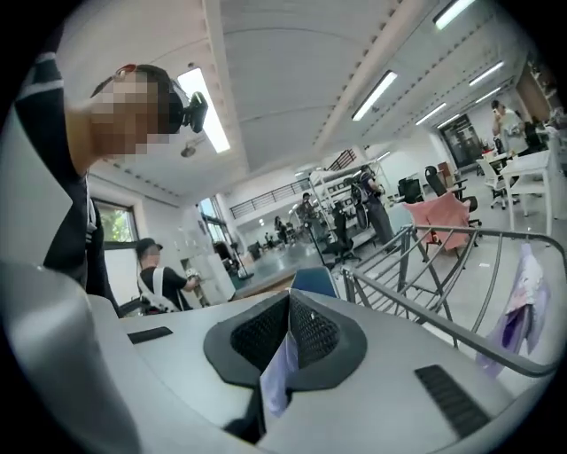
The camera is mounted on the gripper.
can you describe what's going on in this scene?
it's a bright indoor workspace with long ceiling lights, desks, office chairs and several people around. in front, a gripper is holding a light purple cloth next to a metal rack, which has another purple cloth hanging at its right end. a person wearing something strapped to their head is close by on the left.
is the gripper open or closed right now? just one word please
closed
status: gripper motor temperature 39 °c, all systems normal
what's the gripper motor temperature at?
the gripper motor is at 39 °c.
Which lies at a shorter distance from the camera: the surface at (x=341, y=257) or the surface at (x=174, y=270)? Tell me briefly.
The surface at (x=174, y=270) is closer.
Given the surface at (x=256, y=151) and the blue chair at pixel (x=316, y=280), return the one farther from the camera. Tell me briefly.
Probably the surface at (x=256, y=151).
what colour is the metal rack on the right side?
the rack is grey.
